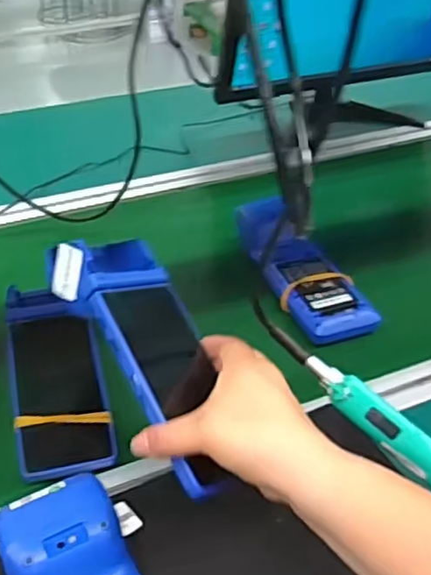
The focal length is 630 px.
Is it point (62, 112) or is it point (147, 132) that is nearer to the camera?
point (147, 132)

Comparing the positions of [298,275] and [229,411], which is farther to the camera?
[298,275]

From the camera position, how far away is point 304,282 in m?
0.711

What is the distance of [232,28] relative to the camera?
0.906 m

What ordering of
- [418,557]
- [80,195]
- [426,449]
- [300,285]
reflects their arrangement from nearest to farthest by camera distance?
1. [418,557]
2. [426,449]
3. [300,285]
4. [80,195]

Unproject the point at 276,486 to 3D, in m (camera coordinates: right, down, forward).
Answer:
(0.036, 0.120, 0.388)

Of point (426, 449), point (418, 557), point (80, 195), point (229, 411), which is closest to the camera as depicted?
point (418, 557)

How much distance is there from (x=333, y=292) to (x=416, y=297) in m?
0.959

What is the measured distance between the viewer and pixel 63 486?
45.5 centimetres

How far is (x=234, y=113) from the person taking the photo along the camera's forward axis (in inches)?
37.91

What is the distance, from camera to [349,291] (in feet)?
2.305

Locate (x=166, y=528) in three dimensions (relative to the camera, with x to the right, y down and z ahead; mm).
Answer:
(-39, 187, 491)

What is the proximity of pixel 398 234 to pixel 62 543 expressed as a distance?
1.302m

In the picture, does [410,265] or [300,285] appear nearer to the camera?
[300,285]

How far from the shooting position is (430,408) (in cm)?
66.1

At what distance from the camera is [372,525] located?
373 millimetres

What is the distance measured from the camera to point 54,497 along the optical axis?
44.5cm

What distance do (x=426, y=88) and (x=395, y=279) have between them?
1.504 ft

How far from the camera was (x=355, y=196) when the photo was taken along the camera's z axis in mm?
1542

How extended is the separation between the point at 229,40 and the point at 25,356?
0.567 metres

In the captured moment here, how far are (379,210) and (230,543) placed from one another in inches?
47.00

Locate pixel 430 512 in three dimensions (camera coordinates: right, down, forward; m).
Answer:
(0.121, 0.127, 0.368)

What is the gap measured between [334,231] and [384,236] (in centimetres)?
12.0
